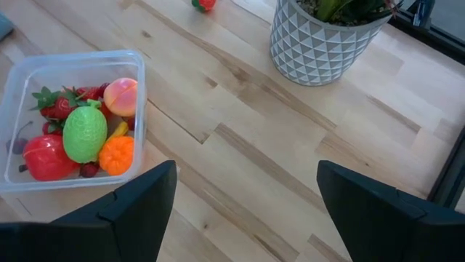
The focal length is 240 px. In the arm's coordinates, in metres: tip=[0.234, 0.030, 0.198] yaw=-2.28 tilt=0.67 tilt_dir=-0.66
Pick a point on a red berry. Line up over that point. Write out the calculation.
Red berry: at (89, 168)
Where the gripper would land: (246, 193)
Offset right in the image ≈ -0.203 m
Offset up in the image ≈ 0.030 m
Image right, in the arm's axes = (cos(yaw), sin(yaw)) = (cos(-2.28), sin(-2.28)) = (-0.651, -0.759)
Image up, in the arm's axes = (-sin(yaw), cos(yaw)) = (0.759, -0.651)
Move = offset right × image right + offset up × image up = -0.203 × (-0.651, -0.759) + 0.030 × (0.759, -0.651) = (0.155, 0.135) m
Goal = tip + move = (0.234, 0.030) + (0.155, 0.135) = (0.389, 0.165) m
Length of the move = √(0.155² + 0.135²) = 0.206 m
Lined up before moving (within 0.02 m)? 0.206 ≥ 0.02, so no
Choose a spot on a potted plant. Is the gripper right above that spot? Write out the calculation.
Potted plant: at (325, 30)
Where the gripper would land: (246, 193)
Offset right in the image ≈ 0.088 m
Offset up in the image ≈ 0.168 m
Image right, in the arm's axes = (cos(yaw), sin(yaw)) = (cos(-2.28), sin(-2.28)) = (-0.651, -0.759)
Image up, in the arm's axes = (-sin(yaw), cos(yaw)) = (0.759, -0.651)
Move = offset right × image right + offset up × image up = 0.088 × (-0.651, -0.759) + 0.168 × (0.759, -0.651) = (0.070, -0.176) m
Goal = tip + move = (0.234, 0.030) + (0.070, -0.176) = (0.304, -0.146) m
Length of the move = √(0.070² + (-0.176)²) = 0.189 m
Lined up (within 0.02 m)? 0.189 ≥ 0.02, so no
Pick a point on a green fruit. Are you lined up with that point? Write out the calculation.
Green fruit: at (84, 130)
Where the gripper would land: (246, 193)
Offset right in the image ≈ -0.195 m
Offset up in the image ≈ 0.070 m
Image right, in the arm's axes = (cos(yaw), sin(yaw)) = (cos(-2.28), sin(-2.28)) = (-0.651, -0.759)
Image up, in the arm's axes = (-sin(yaw), cos(yaw)) = (0.759, -0.651)
Move = offset right × image right + offset up × image up = -0.195 × (-0.651, -0.759) + 0.070 × (0.759, -0.651) = (0.180, 0.102) m
Goal = tip + move = (0.234, 0.030) + (0.180, 0.102) = (0.414, 0.132) m
Length of the move = √(0.180² + 0.102²) = 0.207 m
Lined up (within 0.02 m)? 0.207 ≥ 0.02, so no
